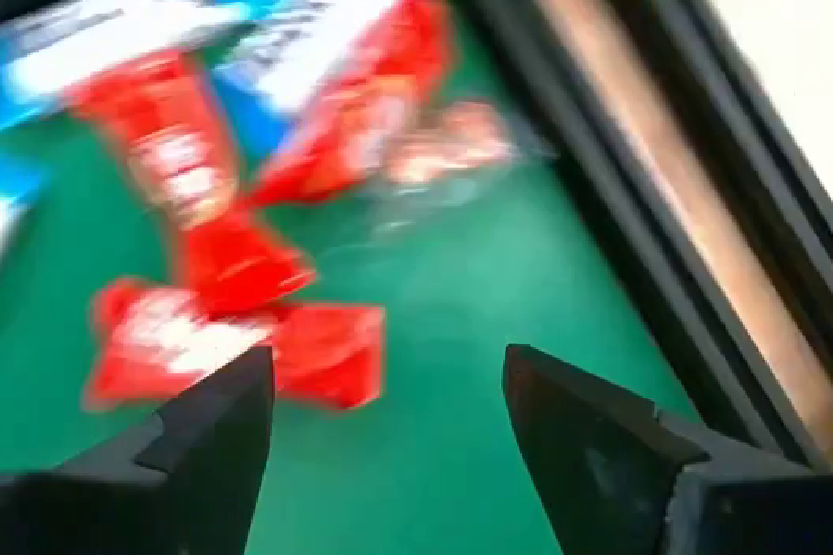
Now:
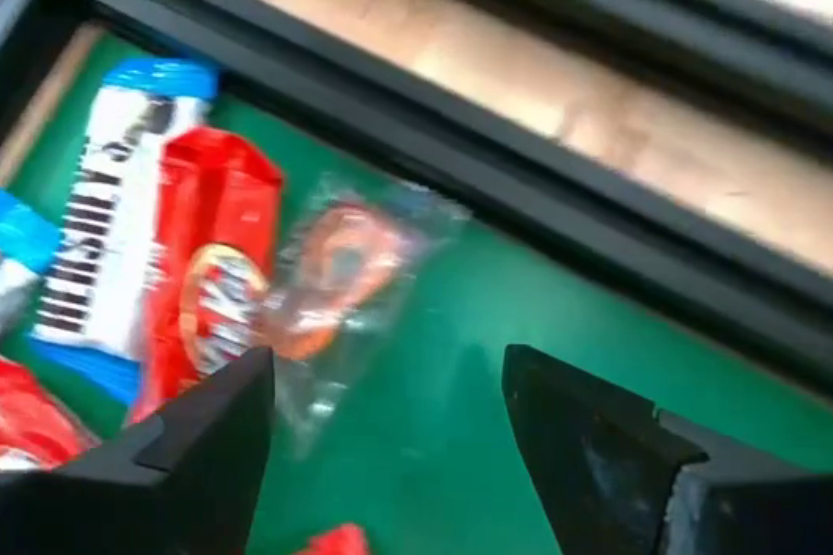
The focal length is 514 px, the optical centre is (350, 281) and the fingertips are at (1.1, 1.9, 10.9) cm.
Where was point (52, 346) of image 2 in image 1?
[229, 79]
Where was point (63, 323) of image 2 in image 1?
[249, 68]
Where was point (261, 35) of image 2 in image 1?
out of view
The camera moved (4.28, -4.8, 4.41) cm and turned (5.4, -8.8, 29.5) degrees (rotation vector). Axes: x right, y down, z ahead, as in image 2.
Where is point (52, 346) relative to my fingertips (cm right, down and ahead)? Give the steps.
Match in image 1: (229, 79)
Lens distortion: small
With the camera's turn undone = (229, 79) rotated by (-5.4, 8.8, -29.5) degrees = (243, 198)
Parallax in x = 243 - 52 = 191 px
Pixels from centre = 243 - 350 = -107 px
Depth = (focal length × move right - pixels from centre × move ahead) / parallax = (514 × 4.28 - (-107) × 4.41) / 191 = (2199.92 - (-471.87)) / 191 = 2671.79 / 191 = 14.0 cm
Right of the camera = (x - centre x) × depth / focal length = (52 - 350) × 14.0 / 514 = -8.1 cm
Down from the camera = (y - centre y) × depth / focal length = (346 - 281) × 14.0 / 514 = 1.8 cm
From the fingertips = (right, down, depth) - fingertips = (-8.1, 1.8, 14.0) - (1.1, 1.9, 10.9) = (-9.2, -0.1, 3.1) cm
Would the fingertips close on that exact spot? no
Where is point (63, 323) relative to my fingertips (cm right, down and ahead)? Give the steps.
Match in image 1: (249, 68)
Lens distortion: small
With the camera's turn undone = (249, 68) rotated by (-5.4, 8.8, -29.5) degrees = (254, 179)
Parallax in x = 254 - 63 = 191 px
Pixels from centre = 254 - 350 = -96 px
Depth = (focal length × move right - pixels from centre × move ahead) / parallax = (514 × 4.28 - (-96) × 4.41) / 191 = (2199.92 - (-423.36)) / 191 = 2623.28 / 191 = 13.7 cm
Right of the camera = (x - centre x) × depth / focal length = (63 - 350) × 13.7 / 514 = -7.6 cm
Down from the camera = (y - centre y) × depth / focal length = (323 - 281) × 13.7 / 514 = 1.1 cm
From the fingertips = (right, down, depth) - fingertips = (-7.6, 1.1, 13.7) - (1.1, 1.9, 10.9) = (-8.7, -0.8, 2.8) cm
Would the fingertips close on that exact spot? no
